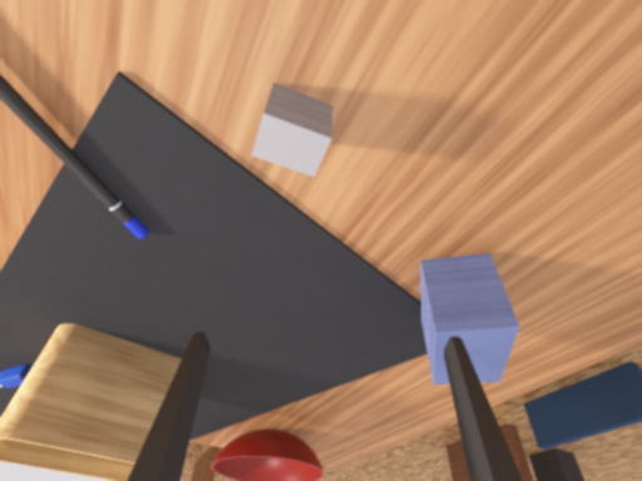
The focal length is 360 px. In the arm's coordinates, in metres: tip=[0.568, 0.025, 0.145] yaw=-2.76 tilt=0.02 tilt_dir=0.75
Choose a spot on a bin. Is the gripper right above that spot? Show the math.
Bin: pixel (85, 405)
Spot straight below the gripper: (330, 178)
Offset right in the image ≈ -0.176 m
Offset up in the image ≈ -0.164 m
Image right, in the arm's axes = (cos(yaw), sin(yaw)) = (cos(-2.76), sin(-2.76)) = (-0.928, -0.372)
Image up, in the arm's axes = (-sin(yaw), cos(yaw)) = (0.372, -0.928)
Move = offset right · image right + offset up · image up = -0.176 · (-0.928, -0.372) + (-0.164) · (0.372, -0.928) = (0.102, 0.218) m
New position = tip + move = (0.568, 0.025) + (0.102, 0.218) = (0.670, 0.243) m
Distance to move = √(0.102² + 0.218²) = 0.241 m
Lined up (within 0.02 m)? 0.241 ≥ 0.02, so no
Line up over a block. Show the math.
Block: pixel (294, 130)
Spot straight below the gripper: (330, 178)
Offset right in the image ≈ -0.014 m
Offset up in the image ≈ 0.042 m
Image right, in the arm's axes = (cos(yaw), sin(yaw)) = (cos(-2.76), sin(-2.76)) = (-0.928, -0.372)
Image up, in the arm's axes = (-sin(yaw), cos(yaw)) = (0.372, -0.928)
Move = offset right · image right + offset up · image up = -0.014 · (-0.928, -0.372) + 0.042 · (0.372, -0.928) = (0.029, -0.034) m
New position = tip + move = (0.568, 0.025) + (0.029, -0.034) = (0.597, -0.009) m
Distance to move = √(0.029² + (-0.034)²) = 0.045 m
Already lined up (within 0.02 m)? 0.045 ≥ 0.02, so no
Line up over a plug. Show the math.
Plug: pixel (14, 376)
Spot straight below the gripper: (330, 178)
Offset right in the image ≈ -0.290 m
Offset up in the image ≈ -0.219 m
Image right, in the arm's axes = (cos(yaw), sin(yaw)) = (cos(-2.76), sin(-2.76)) = (-0.928, -0.372)
Image up, in the arm's axes = (-sin(yaw), cos(yaw)) = (0.372, -0.928)
Move = offset right · image right + offset up · image up = -0.290 · (-0.928, -0.372) + (-0.219) · (0.372, -0.928) = (0.188, 0.311) m
New position = tip + move = (0.568, 0.025) + (0.188, 0.311) = (0.756, 0.336) m
Distance to move = √(0.188² + 0.311²) = 0.363 m
Already lined up (within 0.02 m)? 0.363 ≥ 0.02, so no
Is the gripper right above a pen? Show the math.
Pen: pixel (68, 155)
Spot straight below the gripper: (330, 178)
Offset right in the image ≈ -0.124 m
Offset up in the image ≈ 0.016 m
Image right, in the arm's axes = (cos(yaw), sin(yaw)) = (cos(-2.76), sin(-2.76)) = (-0.928, -0.372)
Image up, in the arm's axes = (-sin(yaw), cos(yaw)) = (0.372, -0.928)
Move = offset right · image right + offset up · image up = -0.124 · (-0.928, -0.372) + 0.016 · (0.372, -0.928) = (0.121, 0.031) m
New position = tip + move = (0.568, 0.025) + (0.121, 0.031) = (0.689, 0.056) m
Distance to move = √(0.121² + 0.031²) = 0.125 m
Lined up (within 0.02 m)? 0.125 ≥ 0.02, so no
